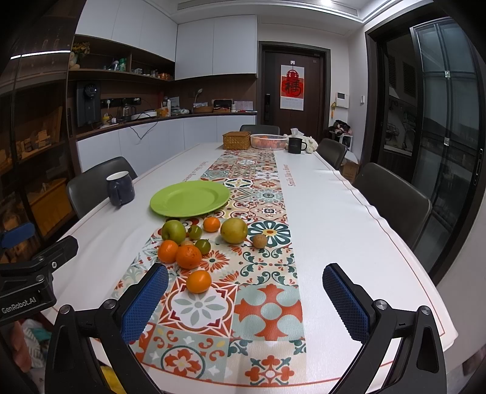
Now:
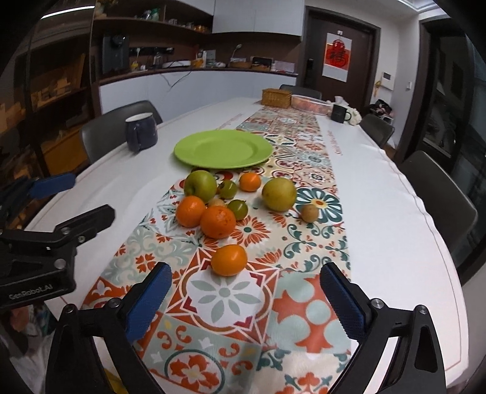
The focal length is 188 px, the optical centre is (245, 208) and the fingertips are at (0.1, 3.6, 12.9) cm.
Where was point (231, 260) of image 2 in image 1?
[199, 281]
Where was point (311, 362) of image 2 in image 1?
[270, 348]
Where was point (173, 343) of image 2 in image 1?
[165, 343]
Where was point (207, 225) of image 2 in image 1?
[180, 259]
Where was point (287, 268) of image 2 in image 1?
[243, 283]
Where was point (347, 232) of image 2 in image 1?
[294, 250]
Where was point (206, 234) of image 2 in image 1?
[181, 266]
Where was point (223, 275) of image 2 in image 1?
[195, 292]
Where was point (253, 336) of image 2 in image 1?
[222, 332]
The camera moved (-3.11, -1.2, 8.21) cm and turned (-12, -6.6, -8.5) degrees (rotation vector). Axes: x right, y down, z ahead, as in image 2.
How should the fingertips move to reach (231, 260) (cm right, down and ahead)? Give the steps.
Same point in image 1: (199, 281)
Lens distortion: too large to triangulate
Depth ≈ 17.8 cm
Right of the camera ≈ -1.4 cm
Down from the camera ≈ 5.1 cm
Offset = (right, down, depth) - fingertips = (-1.4, 5.1, 17.8) - (0.1, 3.6, 12.9) = (-1.5, 1.5, 4.9) cm
Is that point where the fingertips would close? no
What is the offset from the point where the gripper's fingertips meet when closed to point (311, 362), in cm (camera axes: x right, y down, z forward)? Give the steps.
Same point in image 1: (270, 348)
Lens distortion: too large to triangulate
Depth ≈ 12.0 cm
Right of the camera ≈ 6.0 cm
Down from the camera ≈ 14.2 cm
Offset = (right, down, depth) - fingertips = (6.0, 14.2, 12.0) - (0.1, 3.6, 12.9) = (5.9, 10.6, -0.9) cm
Is that point where the fingertips would close? no
